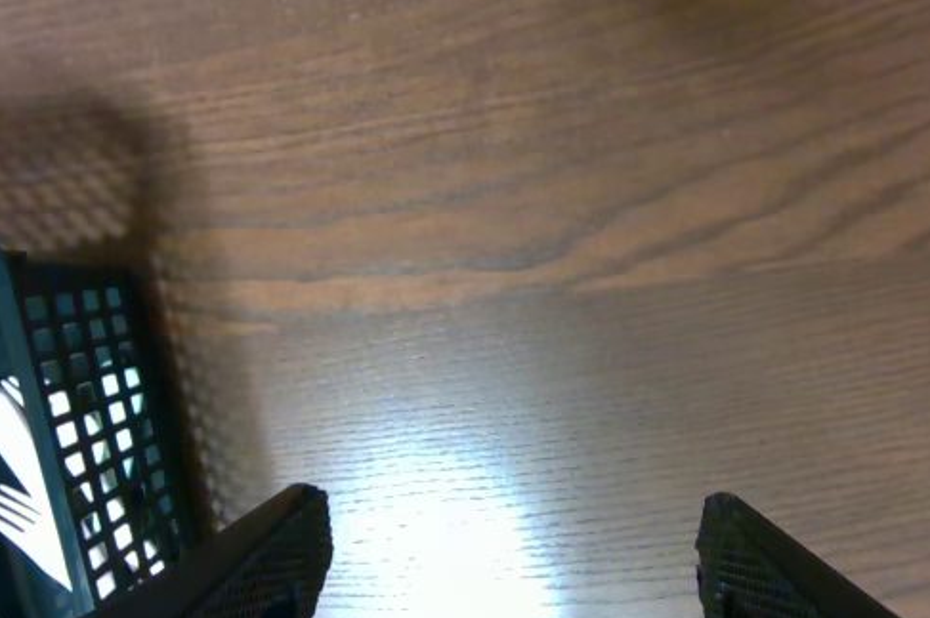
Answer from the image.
The horizontal offset in the image from the tool tip to the black basket at [25, 330] is 170 mm left.
In the gripper's forward direction, the gap from the tips to the black basket at [25, 330] measures 119 mm.
